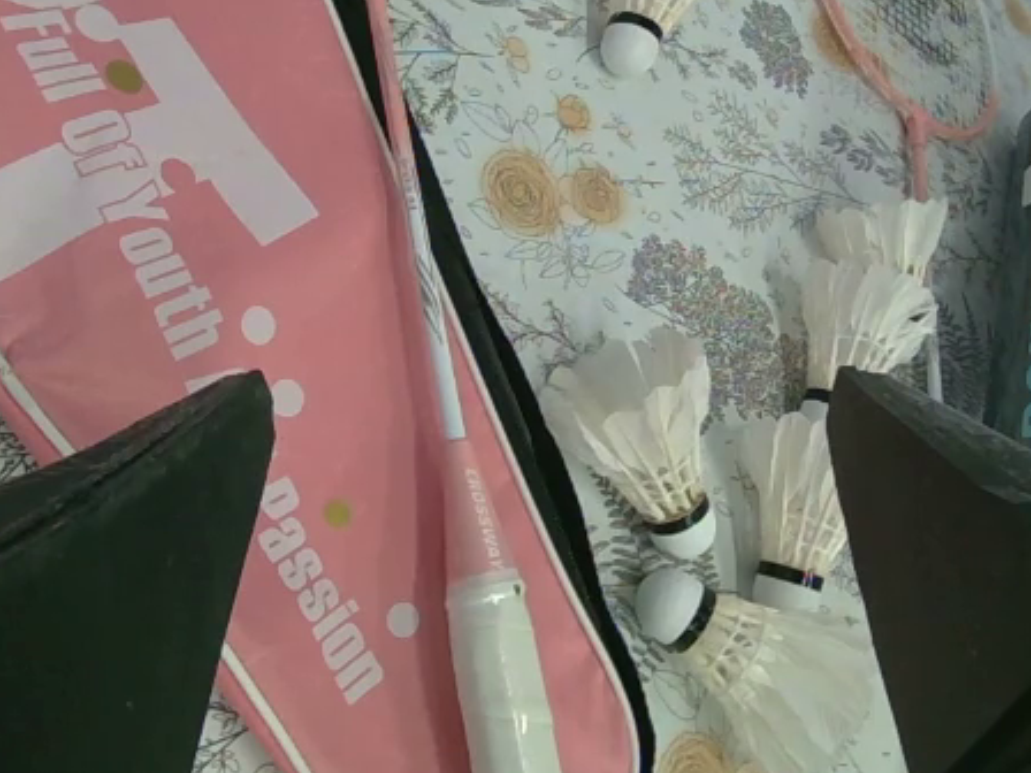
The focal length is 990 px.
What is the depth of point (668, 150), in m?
0.475
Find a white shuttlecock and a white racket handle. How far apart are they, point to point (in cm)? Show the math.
White shuttlecock: at (622, 403), depth ≈ 34.2 cm
White racket handle: at (495, 647), depth ≈ 28.7 cm
Gap across the image ≈ 7.5 cm
Depth gap = 34.2 − 28.7 = 5.5 cm
Distance = √(gap across the image² + depth gap²) = √(7.5² + 5.5²) = 9.3 cm
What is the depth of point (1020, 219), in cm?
61.2
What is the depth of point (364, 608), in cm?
29.8
